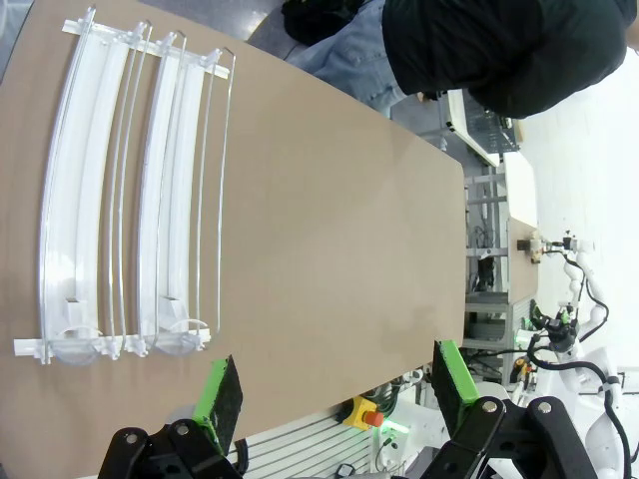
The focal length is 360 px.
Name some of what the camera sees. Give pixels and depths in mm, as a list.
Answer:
- dispenser (131, 191): 367 mm

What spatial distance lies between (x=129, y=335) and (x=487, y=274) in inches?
175.23

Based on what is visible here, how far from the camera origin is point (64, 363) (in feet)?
1.001

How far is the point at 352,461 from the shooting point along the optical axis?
895mm

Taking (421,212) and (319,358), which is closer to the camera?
(319,358)

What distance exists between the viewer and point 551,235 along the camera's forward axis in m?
3.547

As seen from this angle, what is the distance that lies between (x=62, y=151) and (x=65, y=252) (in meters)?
0.109

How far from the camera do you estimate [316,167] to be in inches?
23.58

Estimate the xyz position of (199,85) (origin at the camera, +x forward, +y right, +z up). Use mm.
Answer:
(424, -170, 230)

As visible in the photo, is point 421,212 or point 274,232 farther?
point 421,212

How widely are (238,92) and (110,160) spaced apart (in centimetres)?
21.8

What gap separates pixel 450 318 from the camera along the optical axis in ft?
3.353

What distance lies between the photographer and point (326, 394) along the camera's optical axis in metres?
0.618

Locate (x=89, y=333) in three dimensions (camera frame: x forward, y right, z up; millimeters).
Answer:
(323, -254, -82)

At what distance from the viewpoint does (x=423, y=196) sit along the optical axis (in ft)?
2.940

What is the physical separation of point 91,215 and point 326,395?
484 millimetres

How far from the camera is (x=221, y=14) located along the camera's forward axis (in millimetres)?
1416
